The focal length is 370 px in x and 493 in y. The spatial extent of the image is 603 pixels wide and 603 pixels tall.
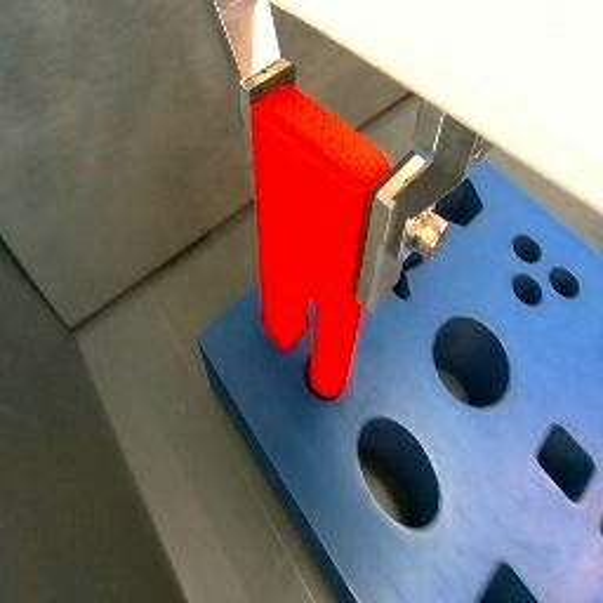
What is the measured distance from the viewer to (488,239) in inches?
9.58

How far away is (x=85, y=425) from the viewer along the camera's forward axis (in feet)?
0.685

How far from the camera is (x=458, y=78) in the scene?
0.070 metres

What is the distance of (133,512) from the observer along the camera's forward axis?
0.658 feet

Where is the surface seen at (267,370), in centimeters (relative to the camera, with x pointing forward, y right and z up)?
(19.8, -1.4, -2.7)

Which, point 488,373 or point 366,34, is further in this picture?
point 488,373

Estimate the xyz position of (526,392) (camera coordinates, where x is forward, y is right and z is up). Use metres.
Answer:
(0.197, 0.125, -0.036)

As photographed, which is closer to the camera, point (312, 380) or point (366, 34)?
point (366, 34)

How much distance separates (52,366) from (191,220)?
0.404 ft

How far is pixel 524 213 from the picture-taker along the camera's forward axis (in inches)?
10.02

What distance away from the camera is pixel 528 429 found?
0.619 feet

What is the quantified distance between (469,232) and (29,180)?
0.947ft

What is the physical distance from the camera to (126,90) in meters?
0.255

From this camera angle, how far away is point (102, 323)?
0.263 meters

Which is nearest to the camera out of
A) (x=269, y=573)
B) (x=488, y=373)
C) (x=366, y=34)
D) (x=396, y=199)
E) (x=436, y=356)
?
(x=366, y=34)

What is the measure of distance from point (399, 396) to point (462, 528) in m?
0.053

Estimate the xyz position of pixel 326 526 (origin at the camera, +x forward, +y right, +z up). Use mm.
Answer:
(166, 14, -76)

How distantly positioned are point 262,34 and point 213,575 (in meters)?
0.199

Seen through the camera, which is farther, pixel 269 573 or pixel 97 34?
pixel 97 34

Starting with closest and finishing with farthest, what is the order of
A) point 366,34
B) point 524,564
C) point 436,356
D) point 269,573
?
point 366,34, point 524,564, point 269,573, point 436,356

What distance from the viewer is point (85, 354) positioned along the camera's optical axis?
0.829 feet

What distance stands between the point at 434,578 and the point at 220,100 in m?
0.273
